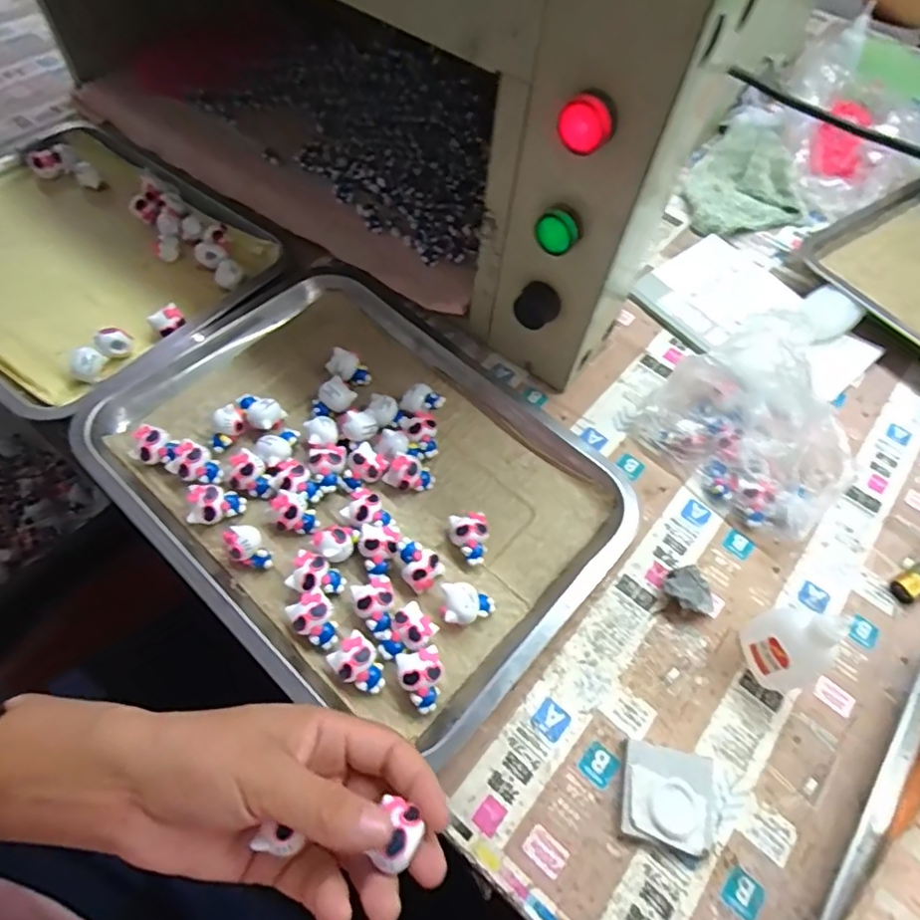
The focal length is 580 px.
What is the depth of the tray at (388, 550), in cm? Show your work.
Edge pixels: (142, 361), (524, 675)
True size ~ 36.0 cm
Size in pixels = sqrt((524 - 142)**2 + (675 - 361)**2) = 494 px
Distance = focal length * true size / size in pixels = 580 * 36.0 / 494 = 42.3 cm
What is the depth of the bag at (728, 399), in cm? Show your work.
Edge pixels: (854, 302), (703, 492)
True size ~ 17.9 cm
Size in pixels = sqrt((854 - 703)**2 + (492 - 302)**2) = 243 px
Distance = focal length * true size / size in pixels = 580 * 17.9 / 243 = 42.7 cm
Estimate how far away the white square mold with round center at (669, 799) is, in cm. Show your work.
Edge pixels: (628, 741), (705, 856)
True size ~ 7.9 cm
Size in pixels = sqrt((705 - 628)**2 + (856 - 741)**2) = 138 px
Distance = focal length * true size / size in pixels = 580 * 7.9 / 138 = 33.2 cm
